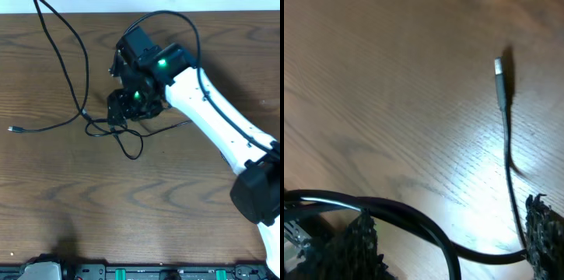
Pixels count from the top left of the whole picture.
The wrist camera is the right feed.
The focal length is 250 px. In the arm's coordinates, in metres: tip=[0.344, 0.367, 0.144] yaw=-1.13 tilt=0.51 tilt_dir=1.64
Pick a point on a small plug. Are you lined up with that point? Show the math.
Small plug: at (501, 78)
Where the gripper would land: (521, 140)
Gap right in the image: about -0.020 m
Gap up in the image: about 0.054 m
Image right, in the arm's axes = (cos(yaw), sin(yaw)) = (cos(-1.13), sin(-1.13)) = (0.427, -0.904)
Image up, in the arm's axes = (-sin(yaw), cos(yaw)) = (0.904, 0.427)
Move = gap right * image right + gap up * image up = -0.020 * (0.427, -0.904) + 0.054 * (0.904, 0.427) = (0.040, 0.041) m
Goal = tip + move = (0.344, 0.367) + (0.040, 0.041) = (0.384, 0.408) m
Length of the move = sqrt(0.040^2 + 0.041^2) = 0.057 m
Lined up (within 0.02 m)? 0.057 >= 0.02, so no
